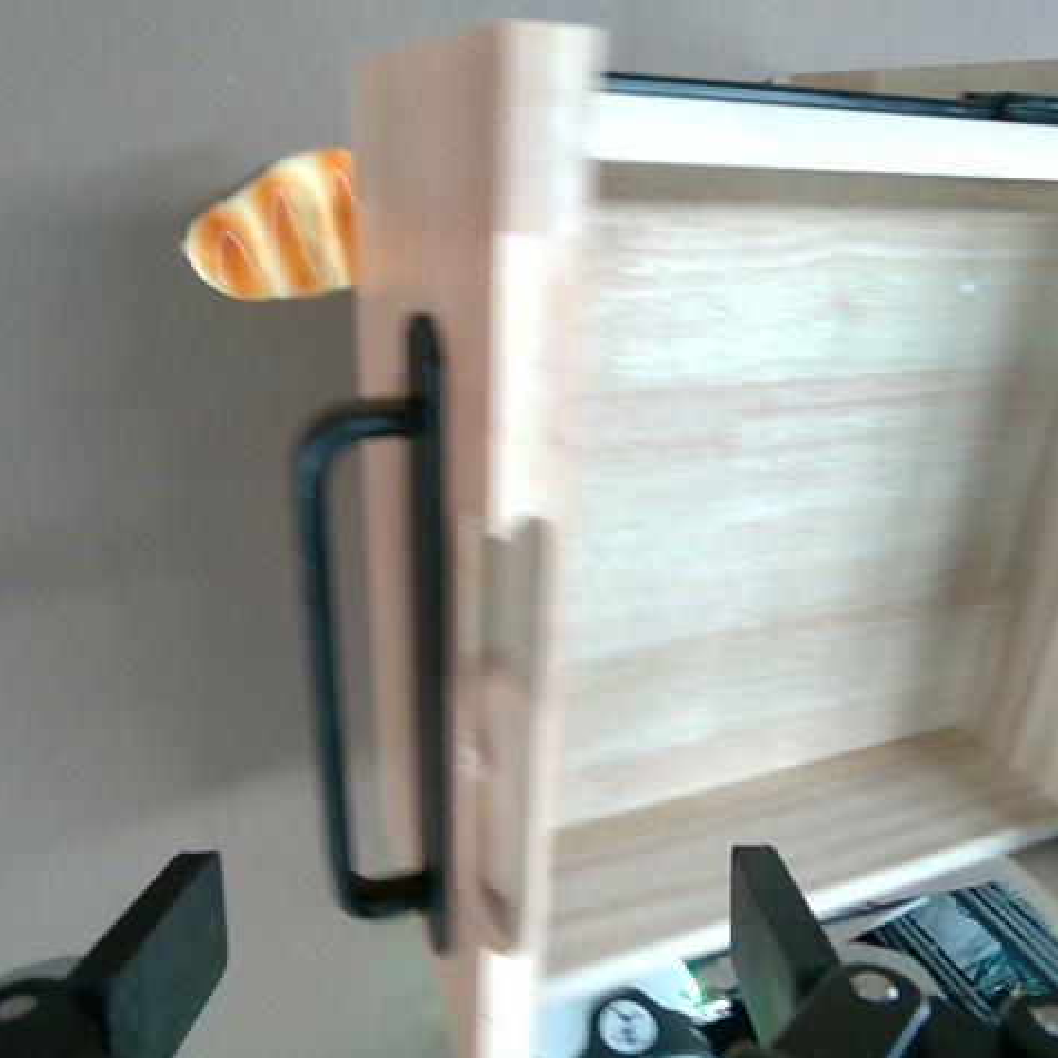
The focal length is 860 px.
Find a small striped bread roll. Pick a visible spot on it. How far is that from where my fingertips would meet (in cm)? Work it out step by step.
Where the fingertips would meet: pixel (471, 822), depth ≈ 16.3 cm
Small striped bread roll: pixel (276, 225), depth ≈ 39.1 cm
Ahead = object depth − fingertip depth = 39.1 − 16.3 = 22.8 cm
Right of the fingertips ≈ -10.6 cm
Down from the fingertips ≈ -19.8 cm
Distance = √(ahead² + right² + down²) = √(22.8² + (-10.6)² + (-19.8)²) = 32.0 cm
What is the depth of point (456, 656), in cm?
22.3
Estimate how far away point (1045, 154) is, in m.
0.228
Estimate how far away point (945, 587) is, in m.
0.403
